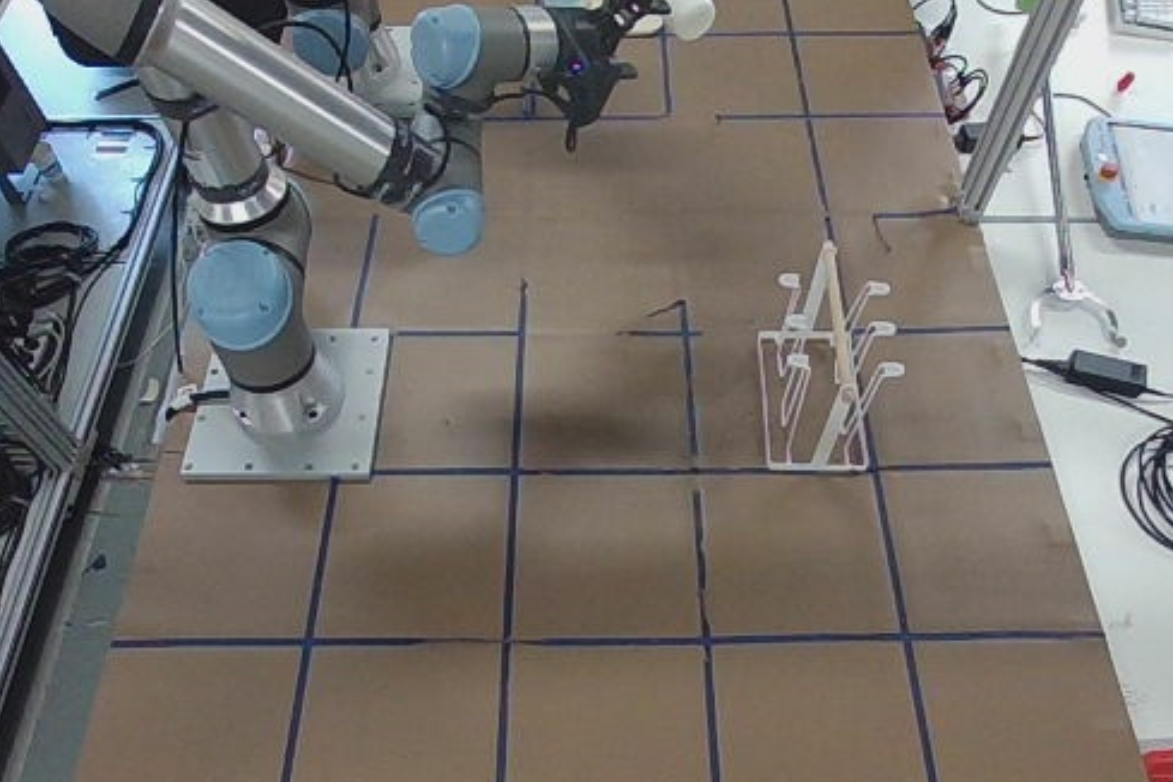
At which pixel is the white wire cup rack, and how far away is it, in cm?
(826, 413), 107.2 cm
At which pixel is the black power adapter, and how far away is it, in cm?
(1083, 363), 133.3 cm
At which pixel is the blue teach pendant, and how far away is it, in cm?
(1150, 181), 151.3 cm
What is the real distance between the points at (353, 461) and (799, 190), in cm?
84.0
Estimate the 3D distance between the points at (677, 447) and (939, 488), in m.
0.34
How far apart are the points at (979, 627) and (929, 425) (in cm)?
29.7
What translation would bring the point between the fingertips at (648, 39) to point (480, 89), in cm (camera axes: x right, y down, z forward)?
-19.1, 13.1, -14.1
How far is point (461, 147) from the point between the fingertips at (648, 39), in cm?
32.2
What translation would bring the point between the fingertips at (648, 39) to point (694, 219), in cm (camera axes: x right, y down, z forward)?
8.9, 12.4, 30.1
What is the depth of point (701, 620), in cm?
107.0
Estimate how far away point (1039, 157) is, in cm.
156.2
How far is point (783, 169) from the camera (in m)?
1.46
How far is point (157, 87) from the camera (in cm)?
93.1
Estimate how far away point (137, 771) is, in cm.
98.6
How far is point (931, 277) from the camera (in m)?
1.34
